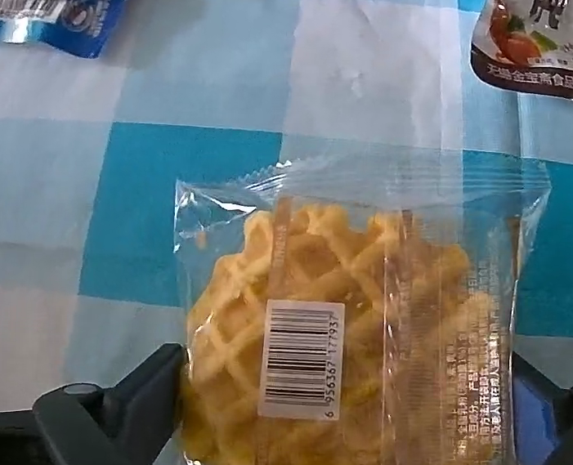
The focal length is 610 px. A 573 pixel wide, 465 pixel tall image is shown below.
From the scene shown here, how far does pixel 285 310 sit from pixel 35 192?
0.098 meters

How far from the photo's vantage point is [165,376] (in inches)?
5.00

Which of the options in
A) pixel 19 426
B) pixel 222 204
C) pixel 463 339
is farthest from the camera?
pixel 222 204

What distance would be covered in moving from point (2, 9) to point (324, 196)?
144mm

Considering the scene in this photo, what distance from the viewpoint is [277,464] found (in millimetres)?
123

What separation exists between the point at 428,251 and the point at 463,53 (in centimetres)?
9.1

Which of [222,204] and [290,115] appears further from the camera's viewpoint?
[290,115]

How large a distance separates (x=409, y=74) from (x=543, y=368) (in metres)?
0.101

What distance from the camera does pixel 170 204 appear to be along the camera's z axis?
17.9 centimetres

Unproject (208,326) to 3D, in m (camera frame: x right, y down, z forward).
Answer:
(-0.018, 0.021, 0.137)

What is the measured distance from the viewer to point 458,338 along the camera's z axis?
0.130 m

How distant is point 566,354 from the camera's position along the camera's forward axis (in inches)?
6.41

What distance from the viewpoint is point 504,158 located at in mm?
181

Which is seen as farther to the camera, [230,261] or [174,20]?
[174,20]

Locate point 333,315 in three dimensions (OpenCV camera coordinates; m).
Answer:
(0.010, 0.018, 0.132)

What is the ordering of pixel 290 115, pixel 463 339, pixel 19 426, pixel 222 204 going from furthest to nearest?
pixel 290 115, pixel 222 204, pixel 463 339, pixel 19 426

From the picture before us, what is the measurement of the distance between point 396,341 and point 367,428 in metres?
0.020

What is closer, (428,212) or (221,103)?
(428,212)

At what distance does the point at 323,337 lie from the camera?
13.0 centimetres

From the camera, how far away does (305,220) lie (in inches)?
5.52

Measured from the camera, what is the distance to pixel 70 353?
6.59 inches

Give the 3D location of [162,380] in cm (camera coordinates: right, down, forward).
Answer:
(-2.6, 3.1, 12.5)
